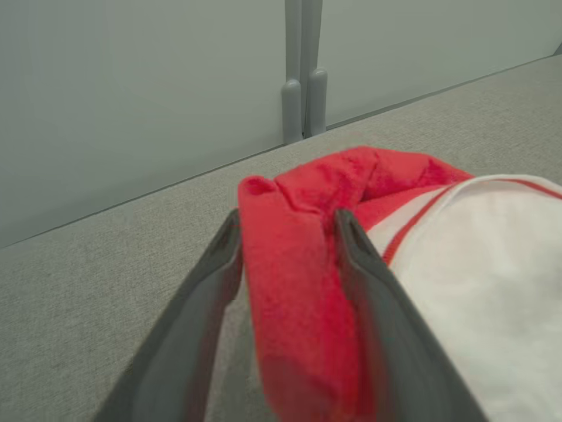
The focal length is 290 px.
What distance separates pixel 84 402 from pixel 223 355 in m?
0.075

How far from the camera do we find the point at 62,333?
6.49 inches

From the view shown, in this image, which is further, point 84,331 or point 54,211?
point 54,211

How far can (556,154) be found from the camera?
233 mm

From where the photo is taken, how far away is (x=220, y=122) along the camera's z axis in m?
0.508

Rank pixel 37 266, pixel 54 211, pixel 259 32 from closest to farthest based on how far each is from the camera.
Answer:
pixel 37 266
pixel 259 32
pixel 54 211

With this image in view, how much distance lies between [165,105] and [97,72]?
101 millimetres

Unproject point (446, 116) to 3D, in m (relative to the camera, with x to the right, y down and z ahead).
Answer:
(0.157, -0.089, 0.263)

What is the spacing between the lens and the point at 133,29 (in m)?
0.337

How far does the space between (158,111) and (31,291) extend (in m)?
0.332

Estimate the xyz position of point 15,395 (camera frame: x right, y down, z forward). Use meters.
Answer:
(-0.143, 0.100, 0.147)

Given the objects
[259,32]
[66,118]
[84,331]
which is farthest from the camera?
[259,32]

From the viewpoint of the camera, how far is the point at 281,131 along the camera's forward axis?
0.560 m

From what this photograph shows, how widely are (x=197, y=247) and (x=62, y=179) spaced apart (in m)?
0.389

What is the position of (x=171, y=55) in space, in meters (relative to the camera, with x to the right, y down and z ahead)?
(-0.151, -0.215, 0.383)

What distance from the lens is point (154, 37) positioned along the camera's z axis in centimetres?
35.5

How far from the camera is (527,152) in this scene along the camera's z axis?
0.234 metres

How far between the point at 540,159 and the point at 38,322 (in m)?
0.387

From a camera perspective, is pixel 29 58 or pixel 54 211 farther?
pixel 54 211

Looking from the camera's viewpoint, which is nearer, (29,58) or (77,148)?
(29,58)

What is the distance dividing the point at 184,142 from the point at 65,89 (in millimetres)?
187

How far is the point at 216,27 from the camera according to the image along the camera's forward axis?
0.383 metres

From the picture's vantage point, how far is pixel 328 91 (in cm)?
55.5
